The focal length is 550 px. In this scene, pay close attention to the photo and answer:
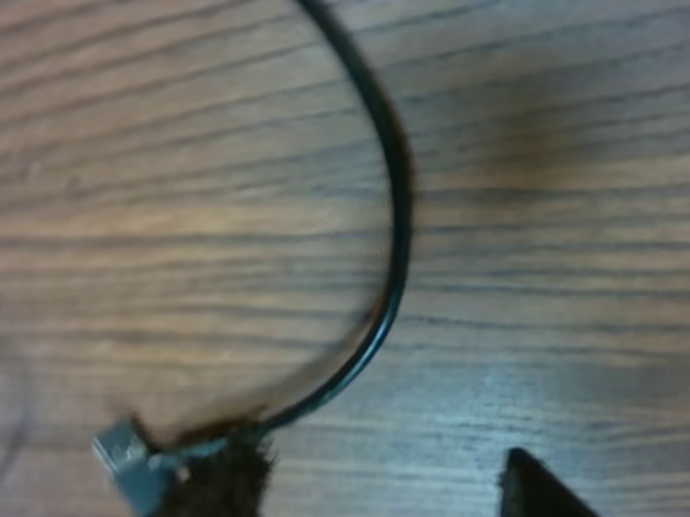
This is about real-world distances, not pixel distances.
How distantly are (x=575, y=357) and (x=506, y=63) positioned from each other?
0.08 m

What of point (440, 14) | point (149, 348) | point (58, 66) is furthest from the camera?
point (149, 348)

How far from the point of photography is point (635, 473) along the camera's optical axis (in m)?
0.15

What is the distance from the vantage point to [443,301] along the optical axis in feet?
0.48

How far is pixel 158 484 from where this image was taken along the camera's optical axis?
185 millimetres

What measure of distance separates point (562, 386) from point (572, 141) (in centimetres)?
6.6

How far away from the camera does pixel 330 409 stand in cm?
16.6

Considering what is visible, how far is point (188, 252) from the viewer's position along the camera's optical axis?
16.0 cm

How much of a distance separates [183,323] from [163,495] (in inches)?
2.49

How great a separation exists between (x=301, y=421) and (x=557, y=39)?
0.415ft

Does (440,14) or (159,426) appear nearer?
(440,14)

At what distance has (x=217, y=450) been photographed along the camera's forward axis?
17.9 cm

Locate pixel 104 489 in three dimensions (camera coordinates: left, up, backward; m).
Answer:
(0.085, -0.082, -0.199)

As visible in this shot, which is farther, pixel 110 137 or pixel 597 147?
pixel 110 137

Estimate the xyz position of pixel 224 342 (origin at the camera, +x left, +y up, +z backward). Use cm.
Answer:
(3.6, -2.5, -16.7)

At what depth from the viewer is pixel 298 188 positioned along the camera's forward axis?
147 mm

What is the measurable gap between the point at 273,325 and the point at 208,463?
0.06m

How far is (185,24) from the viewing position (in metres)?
0.14

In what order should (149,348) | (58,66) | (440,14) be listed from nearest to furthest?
1. (440,14)
2. (58,66)
3. (149,348)

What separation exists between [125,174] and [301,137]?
0.172ft

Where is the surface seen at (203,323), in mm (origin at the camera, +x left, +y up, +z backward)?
(42, -20, -167)

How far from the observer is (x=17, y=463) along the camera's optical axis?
20.4cm

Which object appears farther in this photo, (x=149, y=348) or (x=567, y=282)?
(x=149, y=348)
